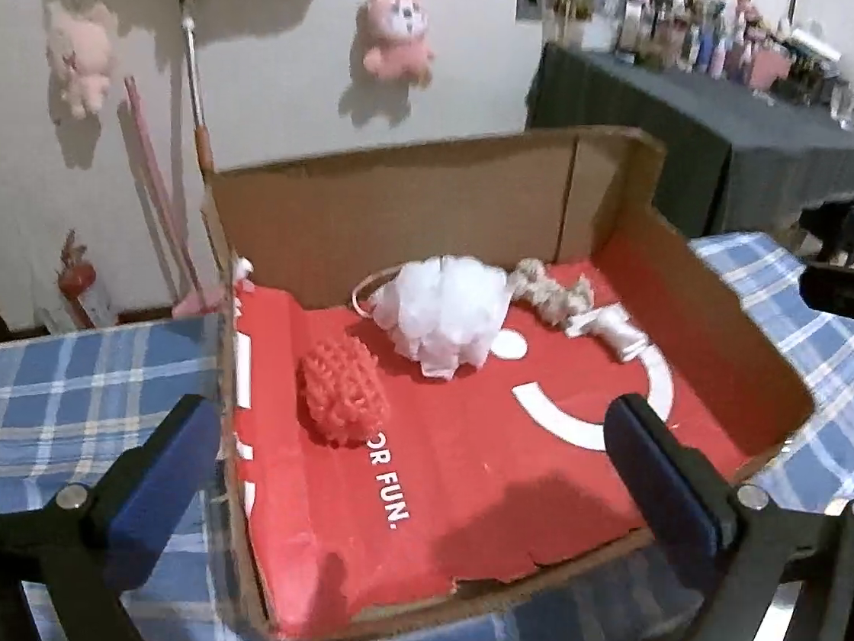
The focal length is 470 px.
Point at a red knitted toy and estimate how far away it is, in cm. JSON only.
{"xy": [343, 390], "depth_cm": 27.3}
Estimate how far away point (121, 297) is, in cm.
127.7
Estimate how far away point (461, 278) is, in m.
0.319
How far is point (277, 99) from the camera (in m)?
1.073
